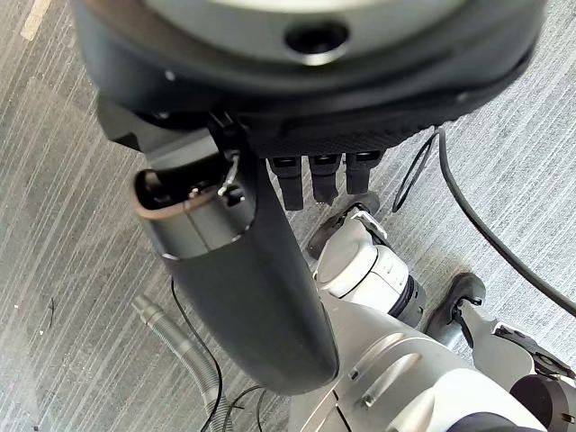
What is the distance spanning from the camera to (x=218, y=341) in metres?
0.09

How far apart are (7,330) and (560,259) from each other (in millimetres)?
1478

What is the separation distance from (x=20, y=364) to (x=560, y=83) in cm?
157.7

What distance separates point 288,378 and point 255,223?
0.07 meters

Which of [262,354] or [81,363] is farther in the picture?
[81,363]

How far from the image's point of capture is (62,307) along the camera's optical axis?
768 millimetres

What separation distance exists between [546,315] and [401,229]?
364mm

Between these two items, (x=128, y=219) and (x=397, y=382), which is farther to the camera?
(x=128, y=219)

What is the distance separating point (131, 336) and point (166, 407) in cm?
22.3

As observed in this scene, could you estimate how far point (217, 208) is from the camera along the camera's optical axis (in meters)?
0.06

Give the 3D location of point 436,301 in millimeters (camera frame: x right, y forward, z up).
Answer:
(340, 616, -170)

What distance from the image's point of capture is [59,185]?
27.84 inches

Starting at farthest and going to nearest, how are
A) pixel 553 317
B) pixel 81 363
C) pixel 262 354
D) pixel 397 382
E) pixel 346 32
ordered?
1. pixel 81 363
2. pixel 553 317
3. pixel 397 382
4. pixel 262 354
5. pixel 346 32

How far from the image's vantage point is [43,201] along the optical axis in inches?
28.45

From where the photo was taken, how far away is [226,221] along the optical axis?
0.07 metres

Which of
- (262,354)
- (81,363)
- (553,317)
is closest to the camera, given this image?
(262,354)

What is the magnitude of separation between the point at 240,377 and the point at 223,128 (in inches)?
30.55

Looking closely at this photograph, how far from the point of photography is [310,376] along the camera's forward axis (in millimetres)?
108

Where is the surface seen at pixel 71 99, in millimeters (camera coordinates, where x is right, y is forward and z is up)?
(-527, 661, 311)

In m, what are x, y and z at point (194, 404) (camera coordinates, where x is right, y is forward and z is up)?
(-0.251, 0.740, -0.485)

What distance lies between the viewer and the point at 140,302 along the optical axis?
71.8 centimetres

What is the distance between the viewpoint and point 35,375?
0.83 m
